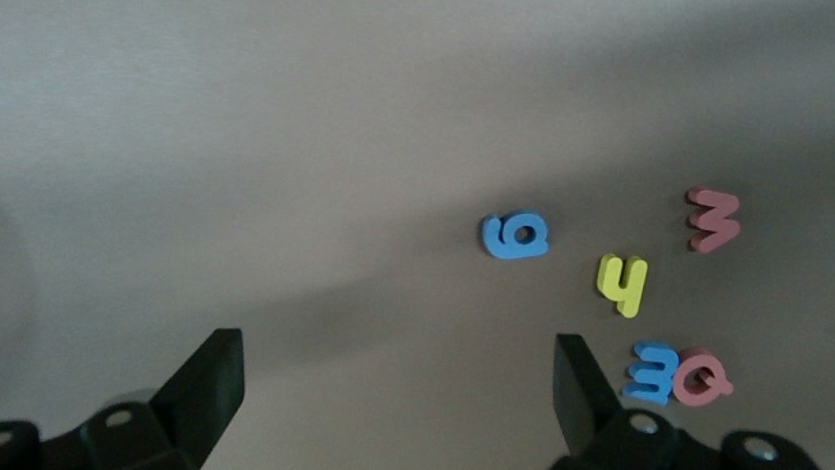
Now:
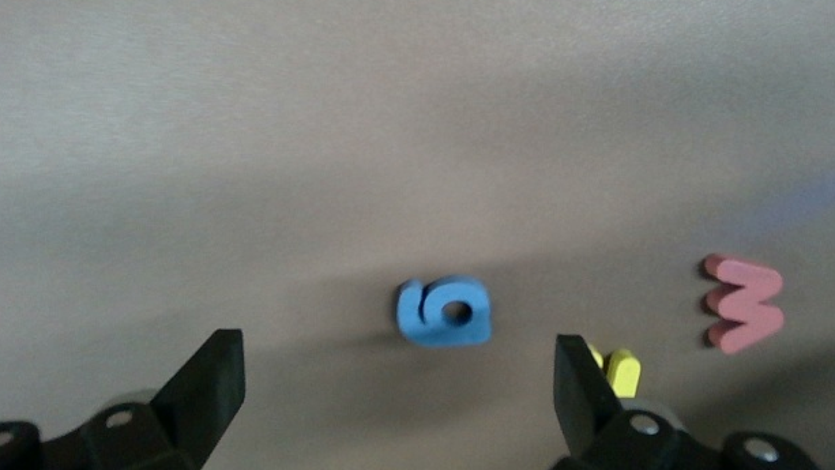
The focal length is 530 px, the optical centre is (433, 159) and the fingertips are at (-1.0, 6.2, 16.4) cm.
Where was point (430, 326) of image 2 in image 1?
[507, 245]
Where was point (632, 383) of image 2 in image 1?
[642, 278]
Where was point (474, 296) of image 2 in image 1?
[536, 222]
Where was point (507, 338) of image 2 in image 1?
[558, 251]
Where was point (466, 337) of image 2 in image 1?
[532, 251]
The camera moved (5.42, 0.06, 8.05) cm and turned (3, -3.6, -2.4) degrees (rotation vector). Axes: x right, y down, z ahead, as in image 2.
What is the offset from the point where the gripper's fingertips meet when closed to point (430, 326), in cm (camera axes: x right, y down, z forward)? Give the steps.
Same point in image 1: (507, 245)
Lens distortion: small
Without the rotation = (507, 245) rotated by (-3, 3.6, 2.4) degrees = (538, 279)
Disparity in x = 538 - 430 = 108 px
Pixels from centre = 538 - 433 = 105 px
Depth = (focal length · move right - pixels from centre · move ahead) / disparity = (530 · 5.42 - 105 · 8.05) / 108 = (2872.6 - 845.25) / 108 = 2027.35 / 108 = 18.8 cm
Right of the camera = (x - centre x) · depth / focal length = (430 - 433) · 18.8 / 530 = -0.1 cm
Down from the camera = (y - centre y) · depth / focal length = (326 - 159) · 18.8 / 530 = 5.9 cm
From the fingertips = (right, down, depth) - fingertips = (-0.1, 5.9, 18.8) - (-1.0, 6.2, 16.4) = (0.9, -0.3, 2.4) cm
Between the fingers? no
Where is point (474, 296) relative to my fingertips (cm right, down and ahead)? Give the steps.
Same point in image 1: (536, 222)
Lens distortion: small
Without the rotation = (536, 222) rotated by (-3, 3.6, 2.4) degrees = (569, 257)
Disparity in x = 569 - 474 = 95 px
Pixels from centre = 569 - 433 = 136 px
Depth = (focal length · move right - pixels from centre · move ahead) / disparity = (530 · 5.42 - 136 · 8.05) / 95 = (2872.6 - 1094.8) / 95 = 1777.8 / 95 = 18.7 cm
Right of the camera = (x - centre x) · depth / focal length = (474 - 433) · 18.7 / 530 = 1.4 cm
Down from the camera = (y - centre y) · depth / focal length = (296 - 159) · 18.7 / 530 = 4.8 cm
From the fingertips = (right, down, depth) - fingertips = (1.4, 4.8, 18.7) - (-1.0, 6.2, 16.4) = (2.4, -1.4, 2.3) cm
Between the fingers? no
